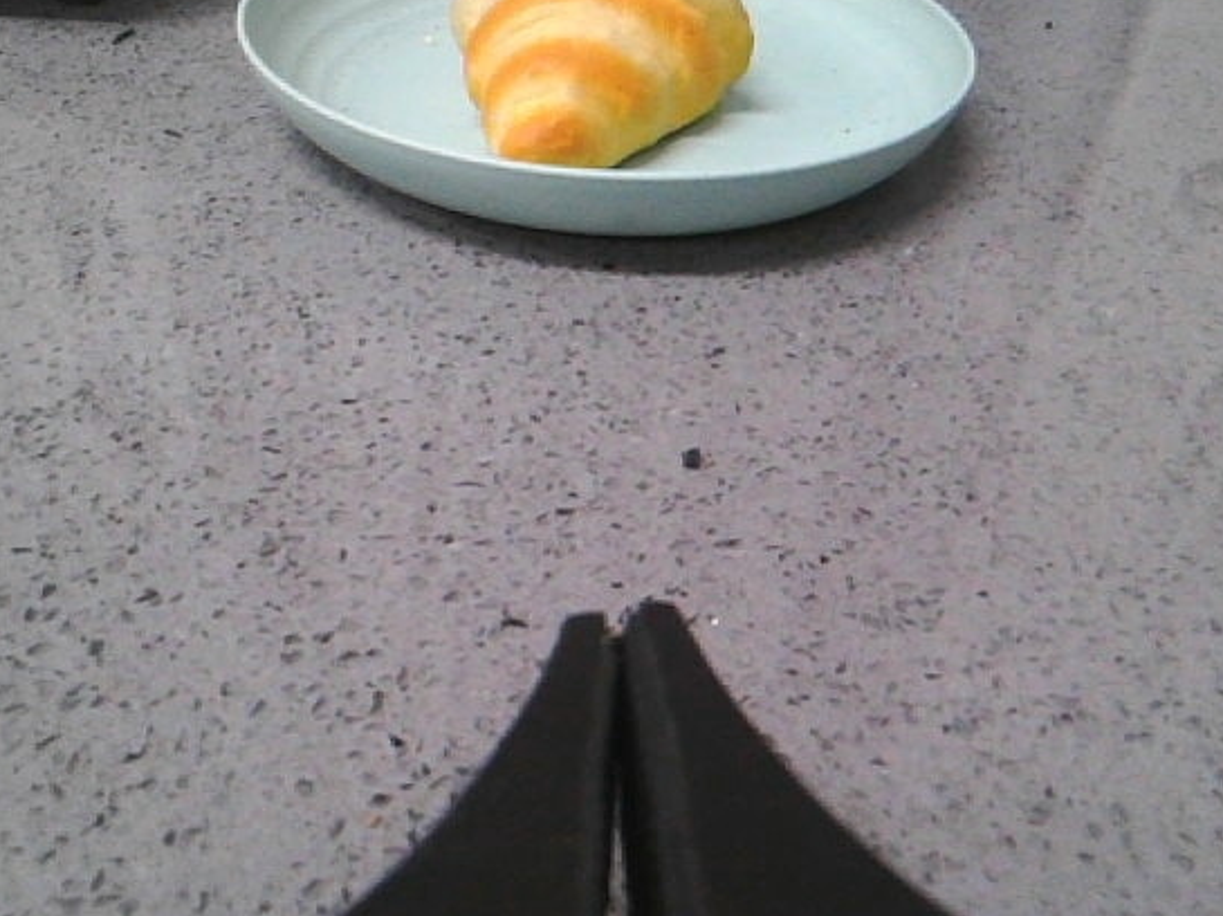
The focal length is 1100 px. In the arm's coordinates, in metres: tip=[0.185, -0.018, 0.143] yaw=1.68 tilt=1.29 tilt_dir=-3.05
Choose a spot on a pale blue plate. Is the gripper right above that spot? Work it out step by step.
Pale blue plate: at (847, 102)
Spot straight below the gripper: (629, 882)
Offset right in the picture ≈ 0.070 m
Offset up in the picture ≈ 0.238 m
Picture right, in the arm's axes = (cos(yaw), sin(yaw)) = (cos(1.68), sin(1.68)) = (-0.109, 0.994)
Picture up, in the arm's axes = (-sin(yaw), cos(yaw)) = (-0.994, -0.109)
Move = offset right * picture right + offset up * picture up = 0.070 * (-0.109, 0.994) + 0.238 * (-0.994, -0.109) = (-0.244, 0.044) m
Target = tip + move = (0.185, -0.018) + (-0.244, 0.044) = (-0.059, 0.026) m
Distance to move = sqrt((-0.244)^2 + 0.044^2) = 0.248 m
Lined up (within 0.02 m)? 0.248 >= 0.02, so no
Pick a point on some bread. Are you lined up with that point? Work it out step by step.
Bread: at (600, 28)
Spot straight below the gripper: (629, 882)
Offset right in the picture ≈ -0.003 m
Offset up in the picture ≈ 0.201 m
Picture right, in the arm's axes = (cos(yaw), sin(yaw)) = (cos(1.68), sin(1.68)) = (-0.109, 0.994)
Picture up, in the arm's axes = (-sin(yaw), cos(yaw)) = (-0.994, -0.109)
Move = offset right * picture right + offset up * picture up = -0.003 * (-0.109, 0.994) + 0.201 * (-0.994, -0.109) = (-0.199, -0.025) m
Target = tip + move = (0.185, -0.018) + (-0.199, -0.025) = (-0.014, -0.043) m
Distance to move = sqrt((-0.199)^2 + (-0.025)^2) = 0.201 m
Lined up (within 0.02 m)? 0.201 >= 0.02, so no
